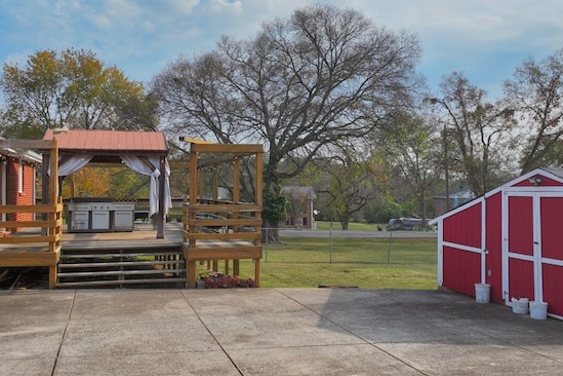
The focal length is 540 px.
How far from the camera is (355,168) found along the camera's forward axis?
2779cm

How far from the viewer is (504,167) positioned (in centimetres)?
2928

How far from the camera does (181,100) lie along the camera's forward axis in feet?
95.7

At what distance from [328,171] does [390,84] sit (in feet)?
17.9

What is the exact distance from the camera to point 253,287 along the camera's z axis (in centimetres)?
1039

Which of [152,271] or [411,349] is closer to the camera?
[411,349]

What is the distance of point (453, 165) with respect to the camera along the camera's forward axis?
30.8m

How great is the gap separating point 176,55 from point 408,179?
2642 centimetres

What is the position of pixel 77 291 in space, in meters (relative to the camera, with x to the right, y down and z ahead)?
(-3.49, 1.76, 9.32)

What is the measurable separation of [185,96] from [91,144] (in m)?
17.6

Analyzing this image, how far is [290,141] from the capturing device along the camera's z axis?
28.2 meters

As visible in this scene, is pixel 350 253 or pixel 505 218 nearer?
pixel 505 218

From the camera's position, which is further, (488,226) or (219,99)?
(219,99)

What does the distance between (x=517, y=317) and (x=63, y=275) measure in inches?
296

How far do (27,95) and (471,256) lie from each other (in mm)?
28979

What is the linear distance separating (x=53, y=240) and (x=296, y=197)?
45.8 meters

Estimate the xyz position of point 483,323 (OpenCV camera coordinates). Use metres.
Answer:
(2.74, 1.83, 7.44)

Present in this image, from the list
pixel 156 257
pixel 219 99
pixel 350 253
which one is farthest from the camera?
pixel 219 99

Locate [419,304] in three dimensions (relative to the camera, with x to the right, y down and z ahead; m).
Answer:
(2.21, 1.85, 8.74)

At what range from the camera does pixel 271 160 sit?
93.8ft

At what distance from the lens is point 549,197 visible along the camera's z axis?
25.9ft

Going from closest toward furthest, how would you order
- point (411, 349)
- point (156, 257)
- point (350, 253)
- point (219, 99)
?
point (411, 349) < point (156, 257) < point (350, 253) < point (219, 99)

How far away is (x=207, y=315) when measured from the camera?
7.54m
